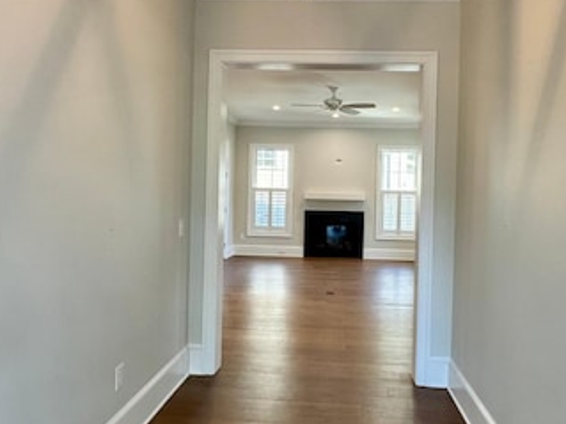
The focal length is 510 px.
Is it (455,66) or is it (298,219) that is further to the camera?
(298,219)

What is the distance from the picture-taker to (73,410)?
2238mm

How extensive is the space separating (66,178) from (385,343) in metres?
3.43

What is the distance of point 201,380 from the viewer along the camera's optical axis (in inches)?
146

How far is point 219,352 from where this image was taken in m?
3.92

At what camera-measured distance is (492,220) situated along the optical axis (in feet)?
8.75

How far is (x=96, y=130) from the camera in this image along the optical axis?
2343mm

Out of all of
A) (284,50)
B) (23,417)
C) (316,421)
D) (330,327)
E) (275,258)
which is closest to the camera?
(23,417)

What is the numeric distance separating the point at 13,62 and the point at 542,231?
6.73ft

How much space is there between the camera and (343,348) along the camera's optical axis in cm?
451

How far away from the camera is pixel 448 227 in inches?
139

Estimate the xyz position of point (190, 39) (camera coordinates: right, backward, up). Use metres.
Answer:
(-0.65, -3.62, 1.23)

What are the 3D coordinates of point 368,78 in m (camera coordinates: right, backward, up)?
(1.11, -6.39, 1.71)

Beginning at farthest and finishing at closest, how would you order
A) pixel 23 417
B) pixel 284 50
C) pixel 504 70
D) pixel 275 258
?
pixel 275 258 > pixel 284 50 > pixel 504 70 > pixel 23 417

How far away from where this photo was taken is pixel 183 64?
3.49m

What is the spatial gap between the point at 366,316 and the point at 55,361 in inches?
161

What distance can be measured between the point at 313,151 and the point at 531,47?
8551 mm

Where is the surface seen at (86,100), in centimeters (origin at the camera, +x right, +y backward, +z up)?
(-84, -223, 48)

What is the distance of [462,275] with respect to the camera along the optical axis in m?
3.28

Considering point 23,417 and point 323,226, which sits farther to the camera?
point 323,226

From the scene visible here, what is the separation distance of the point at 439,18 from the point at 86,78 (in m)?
2.45

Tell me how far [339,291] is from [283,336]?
7.65 feet
